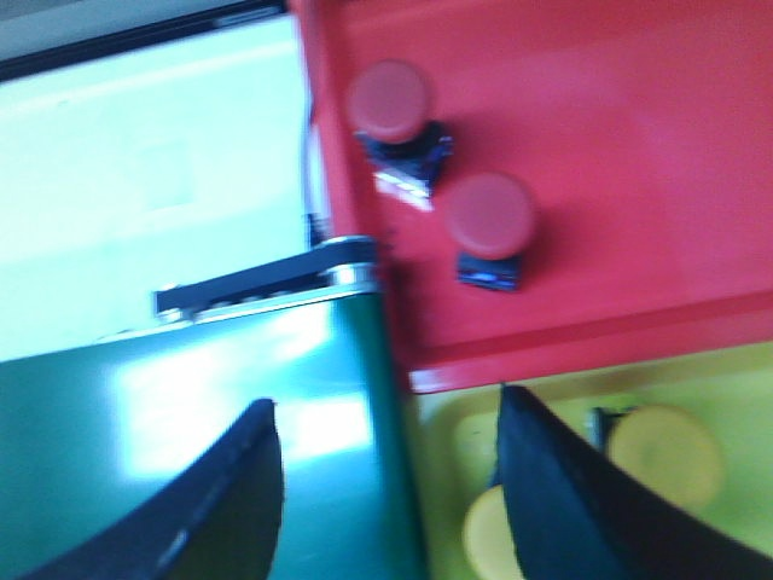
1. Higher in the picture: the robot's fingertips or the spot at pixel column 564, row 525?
The robot's fingertips are higher in the picture.
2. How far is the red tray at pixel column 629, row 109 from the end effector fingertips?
26.8 cm, roughly.
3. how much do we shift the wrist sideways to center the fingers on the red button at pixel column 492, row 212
From here, 4.0 cm right.
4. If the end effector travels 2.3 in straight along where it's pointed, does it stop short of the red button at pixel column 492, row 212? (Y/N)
Y
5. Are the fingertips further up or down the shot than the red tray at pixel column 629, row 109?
In the shot, the fingertips appear further down.
